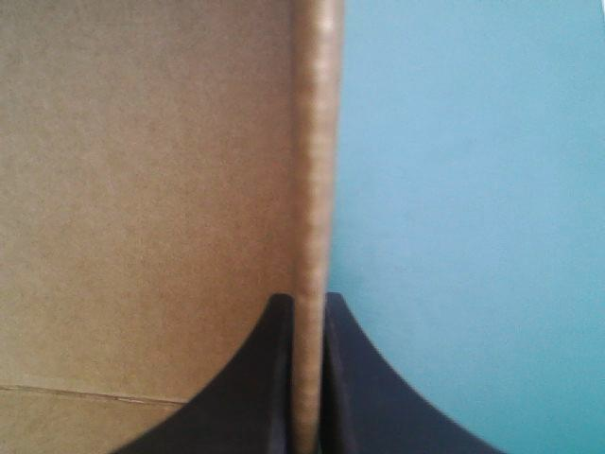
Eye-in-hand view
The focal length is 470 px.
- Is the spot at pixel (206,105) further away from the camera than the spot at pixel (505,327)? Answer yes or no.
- no
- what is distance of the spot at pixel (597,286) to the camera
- 19 cm
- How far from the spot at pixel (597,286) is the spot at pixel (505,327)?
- 4 cm
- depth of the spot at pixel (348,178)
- 19 cm
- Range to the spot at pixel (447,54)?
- 18 cm
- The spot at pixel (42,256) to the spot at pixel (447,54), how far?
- 17 cm
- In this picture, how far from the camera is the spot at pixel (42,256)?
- 18 cm
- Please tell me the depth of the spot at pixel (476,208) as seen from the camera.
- 19 cm
